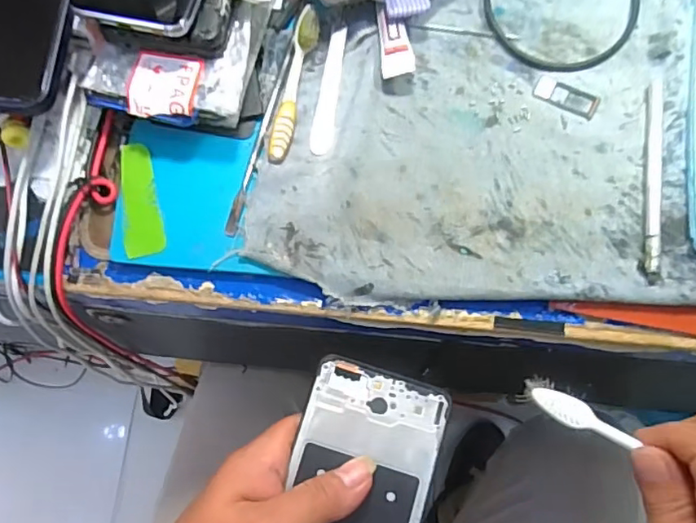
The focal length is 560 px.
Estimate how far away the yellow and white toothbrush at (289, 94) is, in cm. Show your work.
Edges: (313, 7), (274, 163)
Actual size across the view ≈ 10.0 cm
Apparent size = √((313 − 274)² + (163 − 7)²) = 161 px
Depth = focal length × actual size / apparent size = 560 × 10.0 / 161 = 34.8 cm
